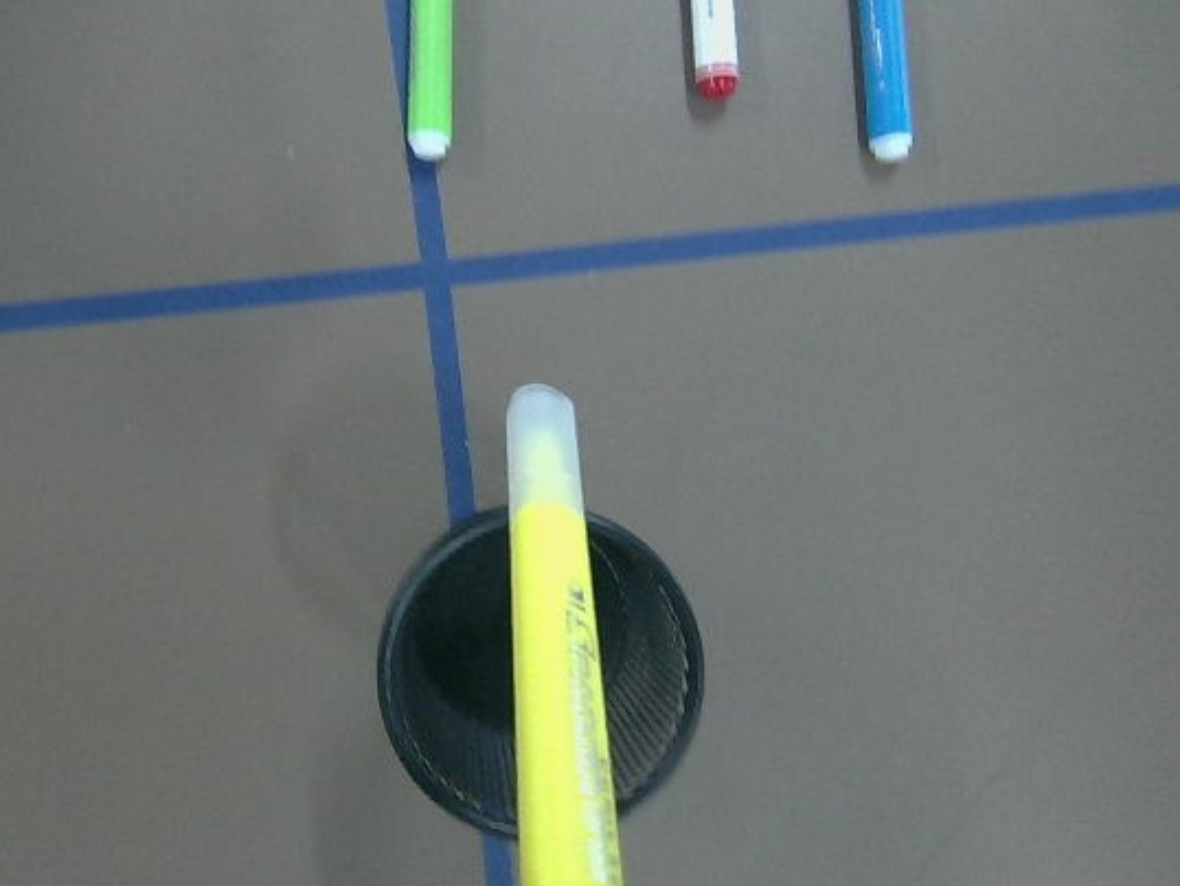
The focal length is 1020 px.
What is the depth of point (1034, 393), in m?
0.395
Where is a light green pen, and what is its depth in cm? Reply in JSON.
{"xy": [433, 82], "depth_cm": 37.0}
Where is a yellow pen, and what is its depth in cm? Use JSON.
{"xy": [571, 849], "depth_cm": 16.2}
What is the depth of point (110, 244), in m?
0.385
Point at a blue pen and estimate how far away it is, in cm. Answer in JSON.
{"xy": [882, 44], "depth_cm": 39.2}
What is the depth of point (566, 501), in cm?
21.1
